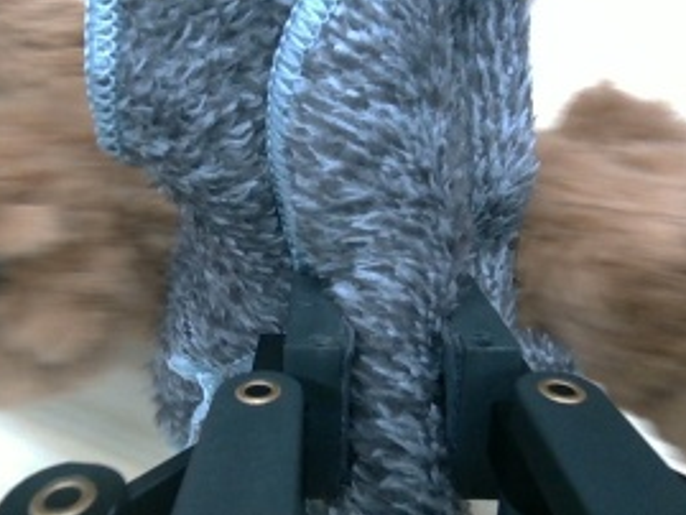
Query: Point (452,304) — depth?
Options: 2.5 cm | 4.7 cm | 16.6 cm | 8.8 cm
Result: 8.8 cm
Query: How far is point (462,95) from me, looking through this camera?
Options: 5.5 cm | 26.2 cm | 15.6 cm | 9.2 cm
Result: 9.2 cm
Query: How far off is point (424,406) from point (462,95)?
Options: 5.1 cm | 9.6 cm
Result: 5.1 cm
Query: What is the distance between point (452,304) and point (620,36), measured point to point?
Options: 9.2 cm | 49.0 cm | 16.0 cm | 28.0 cm
Result: 28.0 cm
